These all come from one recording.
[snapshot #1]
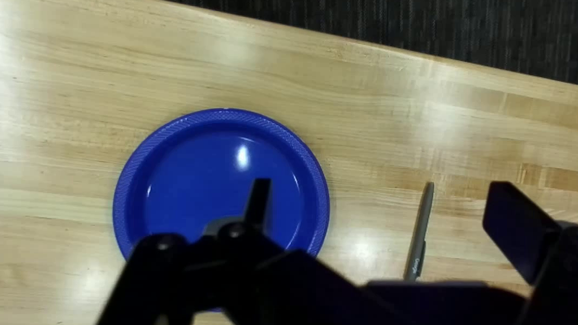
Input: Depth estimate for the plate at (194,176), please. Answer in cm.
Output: About 43.4 cm from the camera.
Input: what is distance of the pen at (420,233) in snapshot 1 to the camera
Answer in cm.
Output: The depth is 47.1 cm.
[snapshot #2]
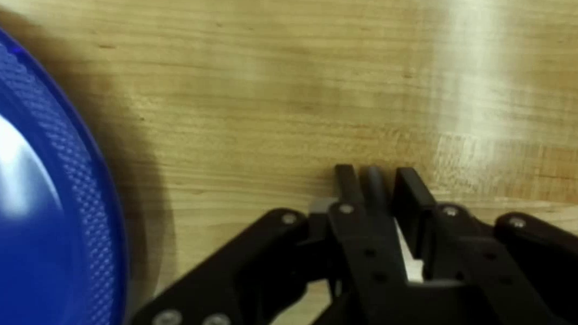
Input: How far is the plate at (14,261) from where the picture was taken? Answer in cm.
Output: Close to 17.5 cm.
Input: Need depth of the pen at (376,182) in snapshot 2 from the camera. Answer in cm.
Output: Maybe 17.0 cm.
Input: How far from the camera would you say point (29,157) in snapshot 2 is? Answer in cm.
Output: I'd estimate 16.8 cm.
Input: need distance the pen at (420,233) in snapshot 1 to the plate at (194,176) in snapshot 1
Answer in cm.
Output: I'd say 27.1 cm.
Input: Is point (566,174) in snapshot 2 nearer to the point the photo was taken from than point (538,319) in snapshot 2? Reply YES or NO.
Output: NO
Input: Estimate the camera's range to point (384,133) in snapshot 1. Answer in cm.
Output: 44.8 cm.
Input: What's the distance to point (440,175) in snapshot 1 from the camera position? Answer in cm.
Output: Estimated at 46.5 cm.
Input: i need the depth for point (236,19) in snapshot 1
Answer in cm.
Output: Somewhere near 41.0 cm.
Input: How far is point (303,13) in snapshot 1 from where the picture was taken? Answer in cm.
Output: That's 138.3 cm.
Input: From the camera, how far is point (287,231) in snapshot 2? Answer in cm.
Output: That's 11.3 cm.
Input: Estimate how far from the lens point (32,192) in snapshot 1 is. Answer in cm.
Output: Point (32,192) in snapshot 1 sits about 42.0 cm away.
